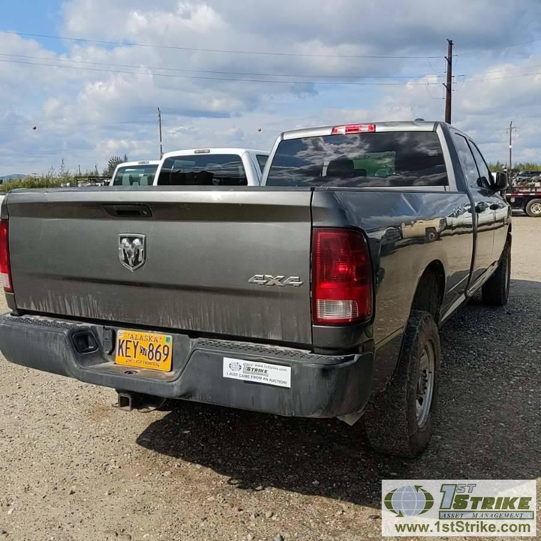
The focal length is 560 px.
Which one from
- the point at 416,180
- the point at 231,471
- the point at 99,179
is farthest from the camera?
the point at 99,179

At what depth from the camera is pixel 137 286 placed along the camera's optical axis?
2.78 metres

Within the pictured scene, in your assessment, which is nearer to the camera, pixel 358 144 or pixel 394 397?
pixel 394 397

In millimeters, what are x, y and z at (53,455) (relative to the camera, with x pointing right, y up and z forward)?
(-1291, -1102, 3332)

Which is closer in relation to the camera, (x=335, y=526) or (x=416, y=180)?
(x=335, y=526)

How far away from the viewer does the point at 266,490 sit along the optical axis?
294cm

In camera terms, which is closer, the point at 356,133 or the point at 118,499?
the point at 118,499

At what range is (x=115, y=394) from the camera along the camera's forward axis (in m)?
4.21

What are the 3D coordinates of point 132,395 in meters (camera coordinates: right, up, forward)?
(-0.72, -0.65, 2.91)

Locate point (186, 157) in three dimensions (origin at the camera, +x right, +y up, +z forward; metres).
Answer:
(-1.35, 1.80, 8.97)

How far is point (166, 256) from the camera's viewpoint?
2.66m

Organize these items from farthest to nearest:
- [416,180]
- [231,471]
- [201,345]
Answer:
1. [416,180]
2. [231,471]
3. [201,345]

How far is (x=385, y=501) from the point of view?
2.84 m

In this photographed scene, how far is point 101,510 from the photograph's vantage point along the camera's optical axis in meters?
2.79

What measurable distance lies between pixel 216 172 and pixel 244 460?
20.2 feet

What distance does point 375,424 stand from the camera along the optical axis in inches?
118

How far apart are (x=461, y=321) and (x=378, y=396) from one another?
367 centimetres

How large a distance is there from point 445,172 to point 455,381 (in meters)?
1.63

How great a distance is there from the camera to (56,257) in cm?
298

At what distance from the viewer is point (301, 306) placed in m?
2.40

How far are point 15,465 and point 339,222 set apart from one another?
7.77ft

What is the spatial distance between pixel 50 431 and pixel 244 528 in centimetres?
168

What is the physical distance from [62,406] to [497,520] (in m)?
2.94
